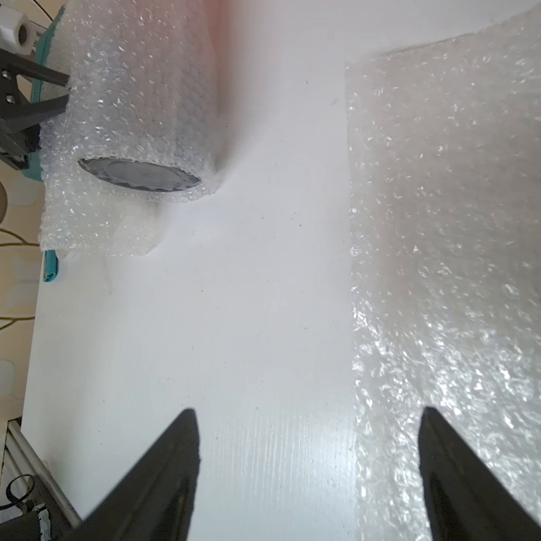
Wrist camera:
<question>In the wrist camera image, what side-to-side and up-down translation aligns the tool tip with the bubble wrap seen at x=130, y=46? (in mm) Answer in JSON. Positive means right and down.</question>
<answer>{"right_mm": -126, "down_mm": -100}</answer>
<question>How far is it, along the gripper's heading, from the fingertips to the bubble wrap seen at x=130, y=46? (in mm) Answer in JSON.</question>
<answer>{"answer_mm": 209}</answer>
